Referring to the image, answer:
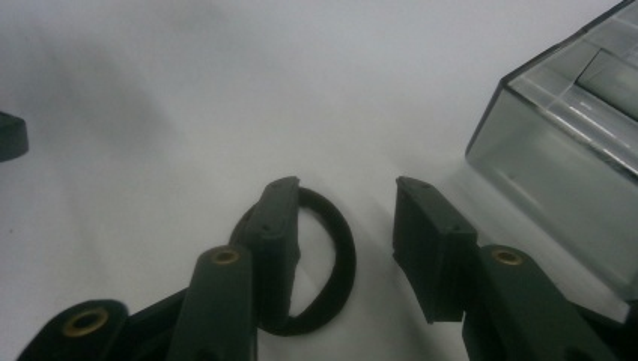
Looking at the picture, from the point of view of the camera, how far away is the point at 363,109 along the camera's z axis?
145mm

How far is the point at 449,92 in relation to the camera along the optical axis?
0.146m

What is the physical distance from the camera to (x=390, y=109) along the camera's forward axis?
144mm

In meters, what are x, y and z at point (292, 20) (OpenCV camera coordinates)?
(-0.014, -0.088, 0.180)

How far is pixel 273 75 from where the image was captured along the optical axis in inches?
6.28

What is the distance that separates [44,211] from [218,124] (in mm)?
78

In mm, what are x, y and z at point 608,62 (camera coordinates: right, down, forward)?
(111, -45, 125)

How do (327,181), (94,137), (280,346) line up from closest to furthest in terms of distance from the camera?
(280,346) → (327,181) → (94,137)

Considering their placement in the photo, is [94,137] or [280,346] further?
[94,137]

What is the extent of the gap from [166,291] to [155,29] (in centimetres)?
15.0

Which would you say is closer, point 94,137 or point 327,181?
point 327,181

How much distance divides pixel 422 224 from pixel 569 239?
0.068 metres

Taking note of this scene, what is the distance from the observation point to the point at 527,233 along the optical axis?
11.2cm

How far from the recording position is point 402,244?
9.0 centimetres

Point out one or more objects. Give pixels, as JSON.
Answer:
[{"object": "black ring", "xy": [327, 254]}]

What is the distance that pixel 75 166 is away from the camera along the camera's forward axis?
0.142m

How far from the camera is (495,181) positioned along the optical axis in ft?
0.401

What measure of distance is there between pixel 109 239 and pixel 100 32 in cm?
13.4
